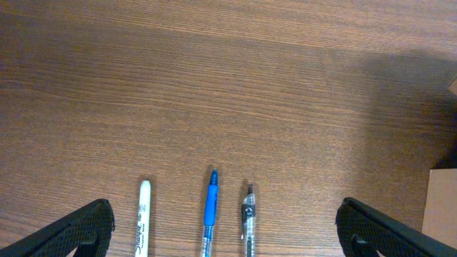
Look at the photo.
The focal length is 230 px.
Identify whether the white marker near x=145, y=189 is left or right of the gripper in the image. left
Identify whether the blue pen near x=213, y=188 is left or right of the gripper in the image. left
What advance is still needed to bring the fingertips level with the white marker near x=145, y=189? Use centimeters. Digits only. 12.1
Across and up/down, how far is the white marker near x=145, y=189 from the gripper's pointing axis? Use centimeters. left by 8.8, down by 9.3
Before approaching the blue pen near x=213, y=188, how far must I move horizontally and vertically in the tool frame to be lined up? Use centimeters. left by 1.6, down by 9.2
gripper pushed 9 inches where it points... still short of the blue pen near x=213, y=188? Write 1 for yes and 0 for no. 0
